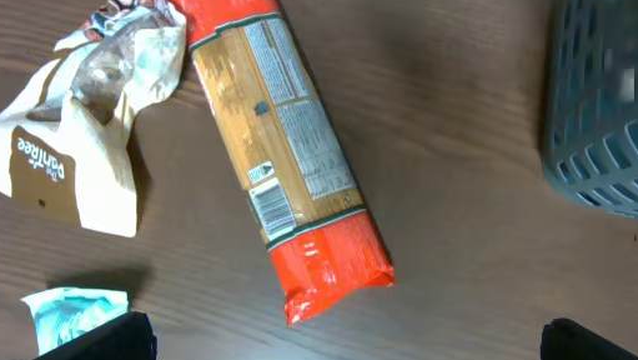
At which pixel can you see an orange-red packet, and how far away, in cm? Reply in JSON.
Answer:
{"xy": [282, 156], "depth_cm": 32.1}

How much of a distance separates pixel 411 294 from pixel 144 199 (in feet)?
0.781

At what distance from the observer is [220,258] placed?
1.115 feet

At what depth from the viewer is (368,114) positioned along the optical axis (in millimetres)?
359

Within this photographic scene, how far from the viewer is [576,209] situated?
33.3cm

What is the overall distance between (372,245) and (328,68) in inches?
6.55

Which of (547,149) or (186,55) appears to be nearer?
(547,149)

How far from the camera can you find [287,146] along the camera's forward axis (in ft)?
1.056

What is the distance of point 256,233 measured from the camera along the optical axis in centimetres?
34.3

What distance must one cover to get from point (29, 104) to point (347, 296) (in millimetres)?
317

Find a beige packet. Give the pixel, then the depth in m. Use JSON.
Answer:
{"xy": [70, 131], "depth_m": 0.311}

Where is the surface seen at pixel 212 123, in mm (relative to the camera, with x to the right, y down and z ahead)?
(-92, -50, 365)

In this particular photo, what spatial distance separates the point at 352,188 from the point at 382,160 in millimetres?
46

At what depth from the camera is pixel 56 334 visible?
0.940 ft

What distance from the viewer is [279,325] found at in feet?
1.071

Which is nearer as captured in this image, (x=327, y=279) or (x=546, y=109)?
(x=327, y=279)

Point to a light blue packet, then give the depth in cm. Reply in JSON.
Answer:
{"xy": [70, 316], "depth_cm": 29.3}

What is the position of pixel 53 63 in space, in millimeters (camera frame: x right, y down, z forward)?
(-229, -101, 368)

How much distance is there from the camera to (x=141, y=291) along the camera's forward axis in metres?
0.338

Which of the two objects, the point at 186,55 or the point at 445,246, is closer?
the point at 445,246
